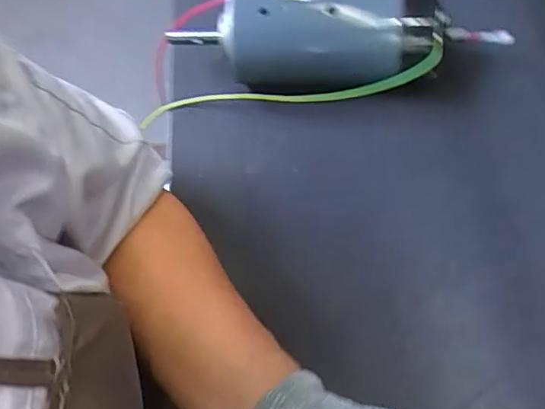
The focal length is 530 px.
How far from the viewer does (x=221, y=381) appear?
0.815ft

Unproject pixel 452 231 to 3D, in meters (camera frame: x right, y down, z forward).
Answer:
(0.127, 0.019, 0.367)

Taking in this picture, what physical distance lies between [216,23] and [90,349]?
0.280m

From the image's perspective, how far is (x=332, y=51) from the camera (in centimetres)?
39.5

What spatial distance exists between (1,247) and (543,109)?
0.370 m

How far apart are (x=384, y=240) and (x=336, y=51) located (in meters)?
0.146

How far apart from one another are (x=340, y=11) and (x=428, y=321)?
0.223 metres

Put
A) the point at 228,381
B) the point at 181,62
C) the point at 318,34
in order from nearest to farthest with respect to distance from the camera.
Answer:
the point at 228,381 → the point at 318,34 → the point at 181,62

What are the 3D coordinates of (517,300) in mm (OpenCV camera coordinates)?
(162, 63, 343)

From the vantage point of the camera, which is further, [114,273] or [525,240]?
[525,240]

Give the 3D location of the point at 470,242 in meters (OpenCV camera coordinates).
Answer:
(0.139, 0.027, 0.363)

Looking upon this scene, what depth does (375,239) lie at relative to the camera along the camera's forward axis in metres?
0.373

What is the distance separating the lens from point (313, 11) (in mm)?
377

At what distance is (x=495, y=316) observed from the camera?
0.340 meters

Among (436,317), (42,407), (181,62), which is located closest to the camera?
(42,407)

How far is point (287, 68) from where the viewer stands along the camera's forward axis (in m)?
0.420

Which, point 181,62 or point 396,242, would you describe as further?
point 181,62

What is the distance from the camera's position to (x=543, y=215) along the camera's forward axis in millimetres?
361

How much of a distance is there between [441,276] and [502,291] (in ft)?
0.132

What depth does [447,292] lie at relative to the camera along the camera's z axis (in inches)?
13.72

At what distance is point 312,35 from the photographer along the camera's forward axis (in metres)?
0.388

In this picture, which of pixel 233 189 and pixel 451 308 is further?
pixel 233 189

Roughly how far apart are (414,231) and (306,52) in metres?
0.158
